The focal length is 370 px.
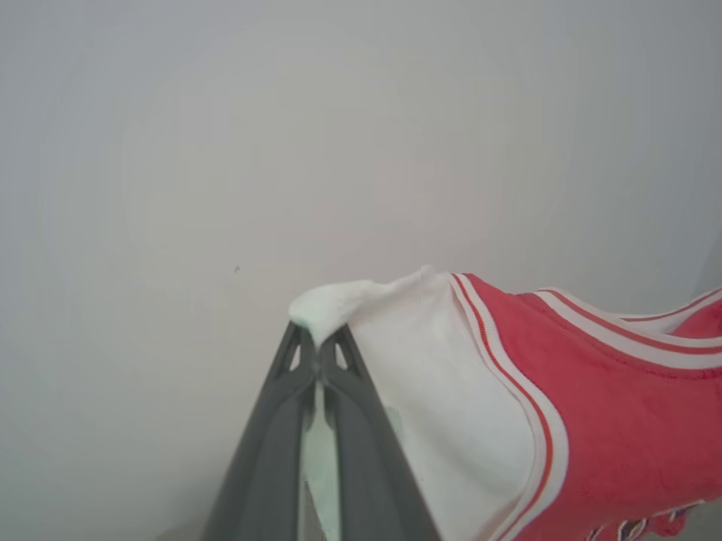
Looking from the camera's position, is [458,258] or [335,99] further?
[458,258]

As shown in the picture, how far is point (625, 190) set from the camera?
1.694 feet

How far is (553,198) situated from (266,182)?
36.6cm

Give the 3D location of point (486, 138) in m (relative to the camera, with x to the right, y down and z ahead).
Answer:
(0.149, -0.159, 0.455)

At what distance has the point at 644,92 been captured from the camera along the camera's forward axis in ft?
1.626

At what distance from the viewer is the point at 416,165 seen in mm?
443

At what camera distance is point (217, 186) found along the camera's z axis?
0.406 meters

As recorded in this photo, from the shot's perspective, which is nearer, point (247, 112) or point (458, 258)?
point (247, 112)

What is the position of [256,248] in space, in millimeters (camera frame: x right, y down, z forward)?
(-130, -27, 444)

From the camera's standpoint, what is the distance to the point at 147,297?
0.443 metres

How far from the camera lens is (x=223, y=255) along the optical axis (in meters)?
0.441

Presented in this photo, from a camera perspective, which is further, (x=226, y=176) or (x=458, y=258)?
(x=458, y=258)

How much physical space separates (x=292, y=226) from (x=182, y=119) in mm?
168

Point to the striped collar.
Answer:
(671, 346)

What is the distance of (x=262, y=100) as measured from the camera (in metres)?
0.383

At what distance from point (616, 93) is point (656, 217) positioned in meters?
0.186

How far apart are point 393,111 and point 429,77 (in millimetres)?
59

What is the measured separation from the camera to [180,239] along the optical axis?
0.422m
